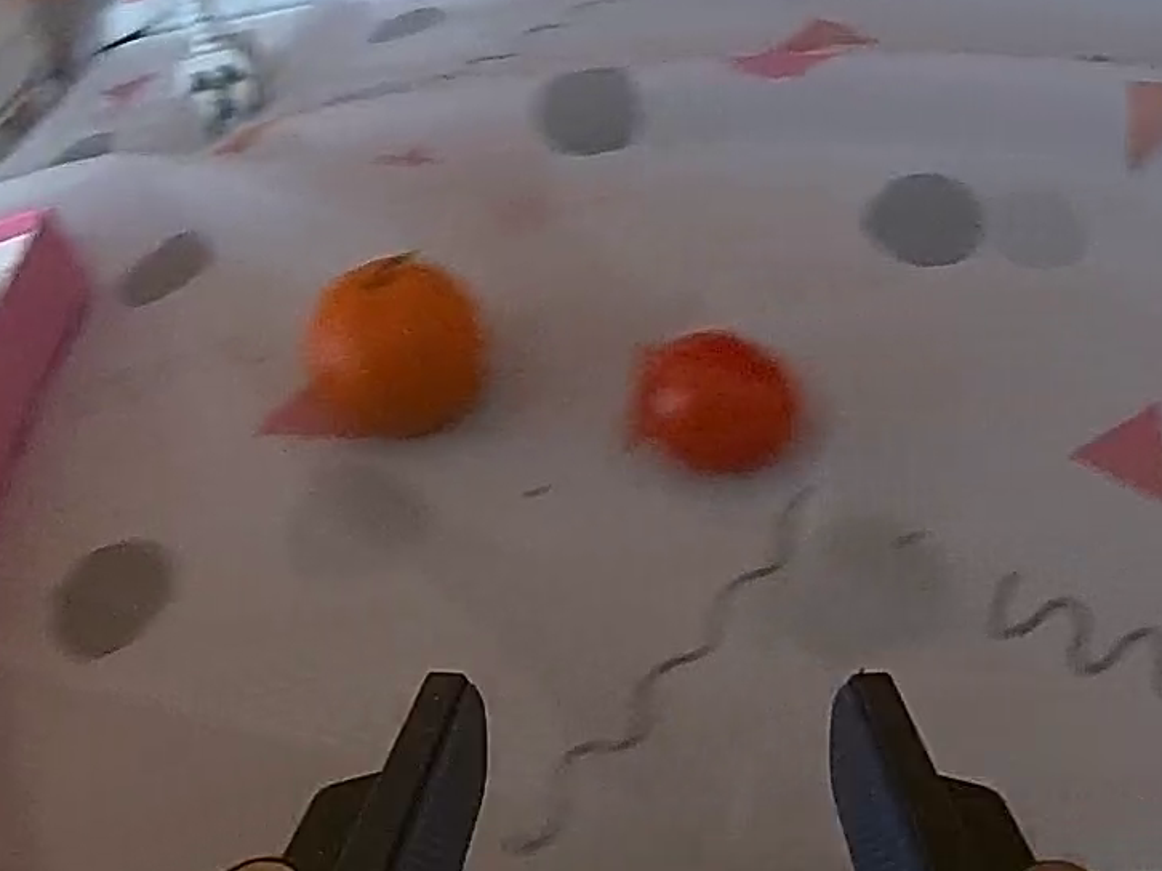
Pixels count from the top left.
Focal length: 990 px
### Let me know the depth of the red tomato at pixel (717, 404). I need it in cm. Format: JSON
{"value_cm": 18.4}

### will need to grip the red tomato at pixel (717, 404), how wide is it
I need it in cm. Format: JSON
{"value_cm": 3.1}

